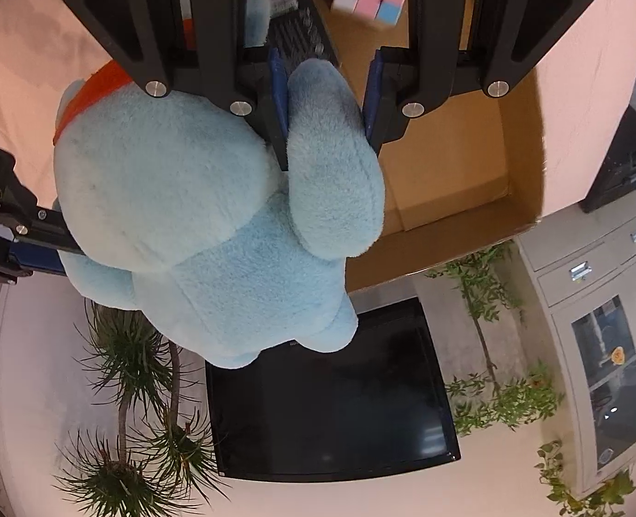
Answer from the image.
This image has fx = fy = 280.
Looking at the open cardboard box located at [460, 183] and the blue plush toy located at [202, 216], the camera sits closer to the blue plush toy.
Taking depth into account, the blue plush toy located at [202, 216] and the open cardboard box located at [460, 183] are 34.0cm apart.
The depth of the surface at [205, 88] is 6.4cm.
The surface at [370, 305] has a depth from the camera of 133.5cm.
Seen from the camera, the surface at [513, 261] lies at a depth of 94.3cm.
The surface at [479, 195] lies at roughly 34.3cm from the camera.
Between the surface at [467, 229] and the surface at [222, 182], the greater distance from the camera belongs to the surface at [467, 229].
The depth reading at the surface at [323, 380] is 111.5cm.
